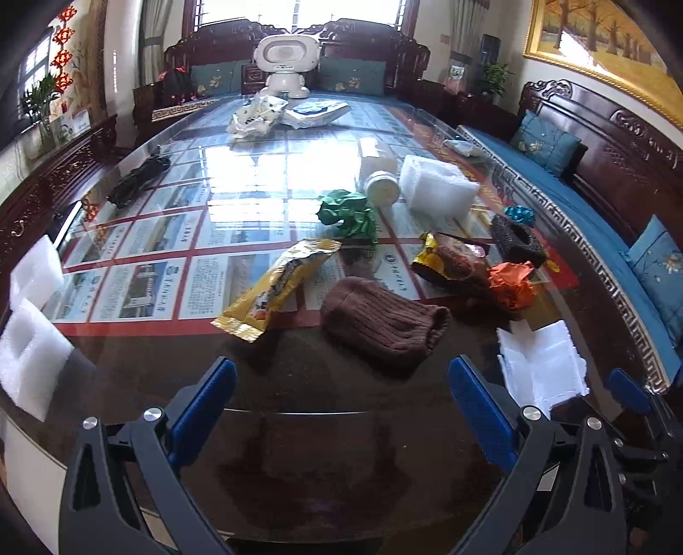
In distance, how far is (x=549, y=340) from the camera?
174 mm

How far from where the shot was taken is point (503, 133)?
1.34 m

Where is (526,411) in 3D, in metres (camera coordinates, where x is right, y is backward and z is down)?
(0.060, -0.063, 0.042)

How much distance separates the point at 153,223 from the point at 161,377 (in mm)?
199

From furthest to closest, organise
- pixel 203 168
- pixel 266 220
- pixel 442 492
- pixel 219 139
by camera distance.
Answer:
1. pixel 219 139
2. pixel 203 168
3. pixel 266 220
4. pixel 442 492

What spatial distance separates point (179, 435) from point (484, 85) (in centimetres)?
238.9

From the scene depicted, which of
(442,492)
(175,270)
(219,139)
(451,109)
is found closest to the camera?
(442,492)

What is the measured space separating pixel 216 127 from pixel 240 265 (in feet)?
1.74

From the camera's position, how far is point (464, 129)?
126.9 centimetres

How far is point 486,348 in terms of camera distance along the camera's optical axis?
196 millimetres

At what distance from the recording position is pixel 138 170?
0.27 metres

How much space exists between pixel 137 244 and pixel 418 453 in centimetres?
32.7

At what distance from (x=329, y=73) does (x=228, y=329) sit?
2.13 meters

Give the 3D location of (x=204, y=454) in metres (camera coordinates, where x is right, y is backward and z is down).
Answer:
(-0.085, -0.120, 0.104)

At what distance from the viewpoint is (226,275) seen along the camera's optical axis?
21.3 centimetres

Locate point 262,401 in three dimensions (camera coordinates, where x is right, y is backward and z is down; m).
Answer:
(-0.051, -0.151, 0.074)

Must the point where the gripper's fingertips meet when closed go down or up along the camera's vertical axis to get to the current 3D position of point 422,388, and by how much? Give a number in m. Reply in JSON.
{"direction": "down", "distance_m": 0.038}

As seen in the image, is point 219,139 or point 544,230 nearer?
point 544,230

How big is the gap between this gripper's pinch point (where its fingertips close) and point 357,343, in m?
0.05

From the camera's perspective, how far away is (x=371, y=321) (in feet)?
0.58

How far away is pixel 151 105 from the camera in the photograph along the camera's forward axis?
1.12 metres

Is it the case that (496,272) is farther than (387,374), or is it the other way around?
(496,272)

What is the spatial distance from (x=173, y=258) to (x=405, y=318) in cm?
21.9

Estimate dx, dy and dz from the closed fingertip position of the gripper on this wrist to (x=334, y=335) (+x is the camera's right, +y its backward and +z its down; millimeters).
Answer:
(-6, -54, 1)

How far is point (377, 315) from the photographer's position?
18.5cm

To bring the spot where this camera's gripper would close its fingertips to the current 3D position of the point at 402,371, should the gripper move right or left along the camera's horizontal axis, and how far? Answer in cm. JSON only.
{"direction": "right", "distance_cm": 4.3}

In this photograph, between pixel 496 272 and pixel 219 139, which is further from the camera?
pixel 219 139
